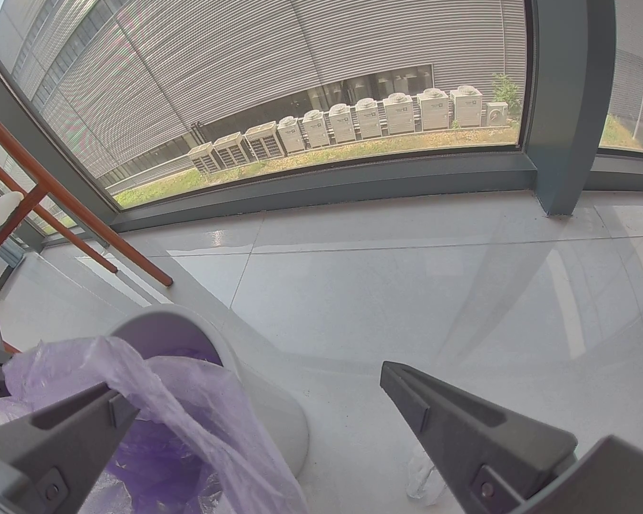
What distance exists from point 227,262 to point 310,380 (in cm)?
36.6

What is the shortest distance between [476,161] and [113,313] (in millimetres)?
1086

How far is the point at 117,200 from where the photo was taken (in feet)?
2.75

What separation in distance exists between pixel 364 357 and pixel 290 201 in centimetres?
42.3

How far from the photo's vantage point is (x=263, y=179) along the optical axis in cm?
69.8

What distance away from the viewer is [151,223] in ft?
2.65

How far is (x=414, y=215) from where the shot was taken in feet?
1.75

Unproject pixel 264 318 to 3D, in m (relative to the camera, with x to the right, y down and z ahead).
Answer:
(-0.113, 0.125, 0.479)

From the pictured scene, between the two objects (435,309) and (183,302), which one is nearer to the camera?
(435,309)

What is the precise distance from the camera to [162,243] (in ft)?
2.43

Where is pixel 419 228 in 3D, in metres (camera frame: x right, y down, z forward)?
(0.207, -0.057, 0.511)

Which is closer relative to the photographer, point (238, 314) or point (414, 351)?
point (414, 351)

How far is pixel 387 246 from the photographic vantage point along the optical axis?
1.666 feet

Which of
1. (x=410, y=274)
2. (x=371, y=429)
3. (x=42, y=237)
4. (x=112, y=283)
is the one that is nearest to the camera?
(x=371, y=429)

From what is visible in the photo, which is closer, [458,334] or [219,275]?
[458,334]

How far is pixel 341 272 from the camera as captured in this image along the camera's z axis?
0.50 metres

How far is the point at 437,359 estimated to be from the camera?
1.187ft

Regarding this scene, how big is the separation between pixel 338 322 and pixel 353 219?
24.6cm

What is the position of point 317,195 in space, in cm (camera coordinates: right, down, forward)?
(-0.7, -15.3, 60.9)

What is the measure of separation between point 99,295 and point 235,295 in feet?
2.07

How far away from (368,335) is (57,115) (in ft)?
4.02

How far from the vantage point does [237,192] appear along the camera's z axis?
27.26 inches

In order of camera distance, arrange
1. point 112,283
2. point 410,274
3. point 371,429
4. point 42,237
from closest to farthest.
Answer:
point 371,429 < point 410,274 < point 112,283 < point 42,237
